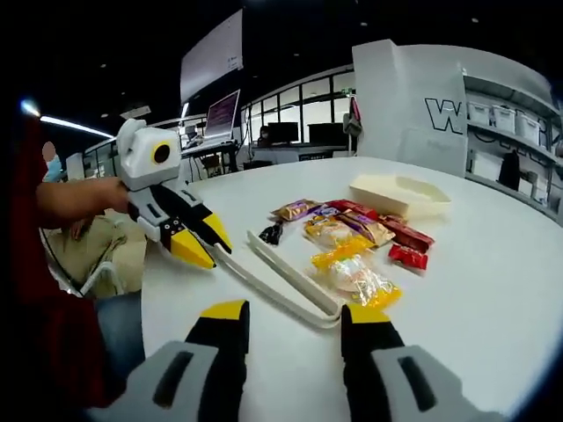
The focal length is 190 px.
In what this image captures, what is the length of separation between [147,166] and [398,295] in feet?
0.89

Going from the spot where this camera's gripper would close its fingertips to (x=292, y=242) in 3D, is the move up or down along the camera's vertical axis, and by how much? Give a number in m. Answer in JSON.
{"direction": "up", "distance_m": 0.029}

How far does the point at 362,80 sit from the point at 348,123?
30.03 inches

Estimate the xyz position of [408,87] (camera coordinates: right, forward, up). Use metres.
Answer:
(1.573, 1.650, 1.807)

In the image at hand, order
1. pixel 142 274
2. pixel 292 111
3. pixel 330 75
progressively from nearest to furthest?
pixel 142 274, pixel 330 75, pixel 292 111

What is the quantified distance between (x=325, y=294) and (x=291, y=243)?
93mm

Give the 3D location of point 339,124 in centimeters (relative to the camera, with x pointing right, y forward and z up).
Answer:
(83.2, 293.5, 172.2)

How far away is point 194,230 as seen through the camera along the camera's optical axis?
192 millimetres

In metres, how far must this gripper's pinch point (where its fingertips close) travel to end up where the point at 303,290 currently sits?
0.02

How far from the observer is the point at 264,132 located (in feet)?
9.85

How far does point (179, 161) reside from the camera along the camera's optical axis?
0.630 ft

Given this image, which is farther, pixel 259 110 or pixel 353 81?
pixel 259 110

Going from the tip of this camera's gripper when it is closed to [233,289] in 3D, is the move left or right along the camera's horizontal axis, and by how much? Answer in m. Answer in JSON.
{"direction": "left", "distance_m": 0.063}

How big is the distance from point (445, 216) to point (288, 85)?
16.171 feet

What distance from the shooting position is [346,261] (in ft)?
0.49

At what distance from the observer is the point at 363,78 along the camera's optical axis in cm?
195.5

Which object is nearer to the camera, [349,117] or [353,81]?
[349,117]

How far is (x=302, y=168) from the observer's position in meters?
0.69

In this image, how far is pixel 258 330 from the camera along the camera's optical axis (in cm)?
11.2

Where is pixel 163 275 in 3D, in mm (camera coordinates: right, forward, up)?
(-142, 160, -60)

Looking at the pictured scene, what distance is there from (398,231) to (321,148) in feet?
7.68

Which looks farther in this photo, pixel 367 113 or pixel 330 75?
pixel 330 75

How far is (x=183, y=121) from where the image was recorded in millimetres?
4751

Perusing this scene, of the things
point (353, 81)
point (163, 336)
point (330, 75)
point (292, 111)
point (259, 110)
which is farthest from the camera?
point (259, 110)

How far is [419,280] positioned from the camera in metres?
0.14

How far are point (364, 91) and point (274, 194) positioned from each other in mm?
2671

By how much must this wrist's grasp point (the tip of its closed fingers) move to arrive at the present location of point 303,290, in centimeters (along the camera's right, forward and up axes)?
(-0.2, 1.8, -0.3)
